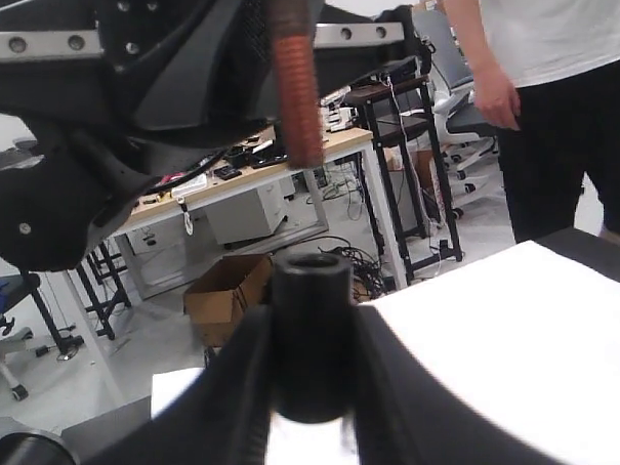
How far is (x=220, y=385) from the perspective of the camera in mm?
84

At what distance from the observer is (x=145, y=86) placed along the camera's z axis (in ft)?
0.46

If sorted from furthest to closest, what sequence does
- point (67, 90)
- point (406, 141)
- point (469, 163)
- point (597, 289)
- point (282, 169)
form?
1. point (469, 163)
2. point (406, 141)
3. point (282, 169)
4. point (597, 289)
5. point (67, 90)

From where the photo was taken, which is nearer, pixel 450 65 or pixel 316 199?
pixel 450 65

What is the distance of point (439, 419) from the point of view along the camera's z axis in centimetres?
7.5

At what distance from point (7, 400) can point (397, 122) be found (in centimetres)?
207.6

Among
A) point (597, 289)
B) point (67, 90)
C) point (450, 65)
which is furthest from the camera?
point (450, 65)

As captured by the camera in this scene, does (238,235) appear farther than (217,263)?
Yes

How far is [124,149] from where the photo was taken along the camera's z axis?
9.23 inches

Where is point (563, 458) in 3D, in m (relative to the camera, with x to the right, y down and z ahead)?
(0.215, 0.191, 0.440)

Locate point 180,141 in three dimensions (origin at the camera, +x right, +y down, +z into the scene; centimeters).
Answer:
(-4.3, -3.0, 16.5)

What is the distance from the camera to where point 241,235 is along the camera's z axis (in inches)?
122.17

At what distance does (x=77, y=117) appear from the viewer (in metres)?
0.16

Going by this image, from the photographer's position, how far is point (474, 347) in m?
0.60

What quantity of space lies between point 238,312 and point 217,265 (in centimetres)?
32.8

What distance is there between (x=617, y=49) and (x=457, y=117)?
5.141 ft

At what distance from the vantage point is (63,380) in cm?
228.2

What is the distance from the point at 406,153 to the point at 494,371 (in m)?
1.90

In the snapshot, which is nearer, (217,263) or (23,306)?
(217,263)

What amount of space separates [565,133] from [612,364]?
2.440ft

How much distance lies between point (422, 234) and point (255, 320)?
2536 mm

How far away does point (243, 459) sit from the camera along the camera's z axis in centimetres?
7.5

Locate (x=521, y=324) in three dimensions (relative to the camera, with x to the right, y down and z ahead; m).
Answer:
(0.254, 0.110, 0.615)
